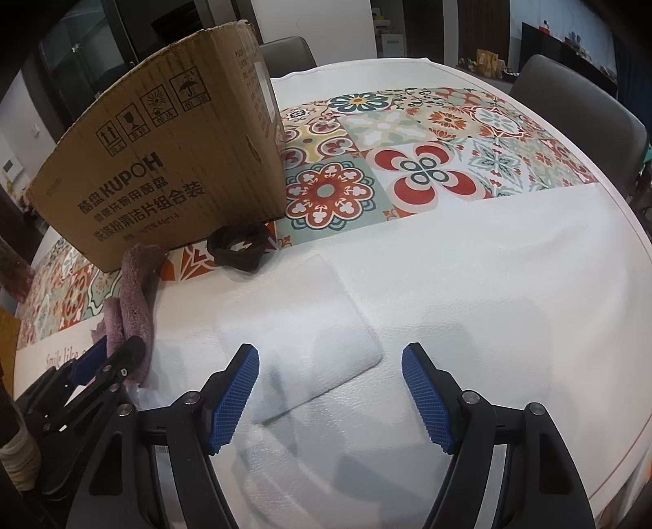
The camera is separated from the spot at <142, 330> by 0.15 m.
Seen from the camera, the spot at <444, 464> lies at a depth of 0.09 m.
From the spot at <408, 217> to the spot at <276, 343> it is 0.13 m.
